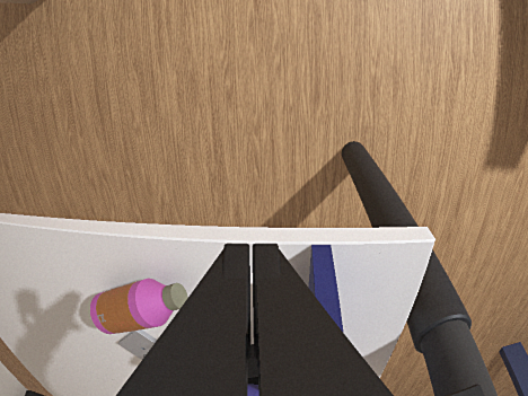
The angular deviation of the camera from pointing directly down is 27°.
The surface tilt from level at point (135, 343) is 1°.
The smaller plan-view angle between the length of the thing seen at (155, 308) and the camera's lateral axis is 27°.
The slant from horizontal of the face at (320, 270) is 90°.
